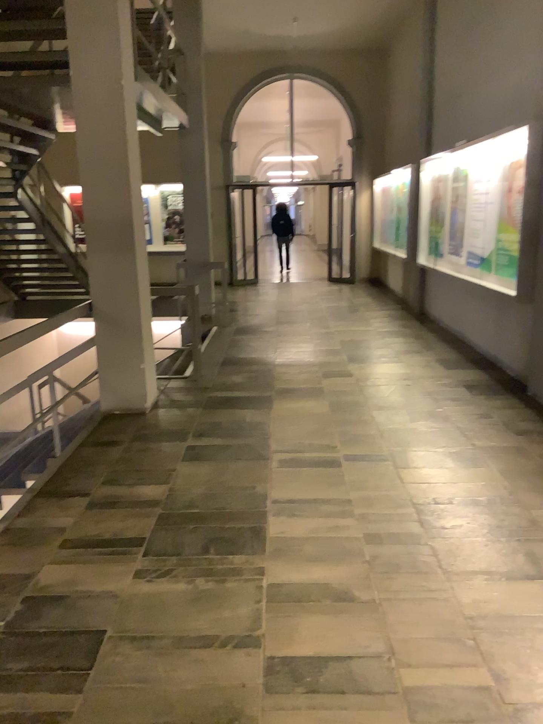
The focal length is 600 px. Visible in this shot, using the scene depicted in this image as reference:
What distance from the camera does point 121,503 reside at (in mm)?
3256

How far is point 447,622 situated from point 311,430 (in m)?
2.14

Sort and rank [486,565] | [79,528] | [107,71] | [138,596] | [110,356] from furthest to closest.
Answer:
[110,356], [107,71], [79,528], [486,565], [138,596]

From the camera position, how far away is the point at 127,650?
2.14 metres

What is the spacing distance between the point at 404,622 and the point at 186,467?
1827 mm

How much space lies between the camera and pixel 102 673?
2.04 metres

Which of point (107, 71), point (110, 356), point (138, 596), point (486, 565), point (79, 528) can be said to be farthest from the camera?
point (110, 356)

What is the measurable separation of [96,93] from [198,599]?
3.56m

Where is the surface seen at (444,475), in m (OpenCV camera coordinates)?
(1.02, 0.71, 3.53)

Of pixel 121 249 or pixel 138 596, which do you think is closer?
pixel 138 596

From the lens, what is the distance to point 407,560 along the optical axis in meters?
2.67

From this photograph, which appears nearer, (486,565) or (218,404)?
(486,565)

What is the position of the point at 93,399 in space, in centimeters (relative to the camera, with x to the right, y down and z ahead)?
(-139, 35, 473)

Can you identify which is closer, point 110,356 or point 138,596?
point 138,596

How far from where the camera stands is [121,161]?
4367mm

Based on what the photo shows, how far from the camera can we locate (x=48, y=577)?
2598 mm

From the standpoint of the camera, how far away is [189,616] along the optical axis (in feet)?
7.59

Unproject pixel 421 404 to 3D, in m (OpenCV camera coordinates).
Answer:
(1.21, 0.40, 4.82)

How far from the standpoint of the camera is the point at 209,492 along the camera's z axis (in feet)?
11.1

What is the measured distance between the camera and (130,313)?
462cm

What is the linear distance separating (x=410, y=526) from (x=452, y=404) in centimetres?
205

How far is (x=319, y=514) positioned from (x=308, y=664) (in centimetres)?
107

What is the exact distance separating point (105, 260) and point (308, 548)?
9.03 feet
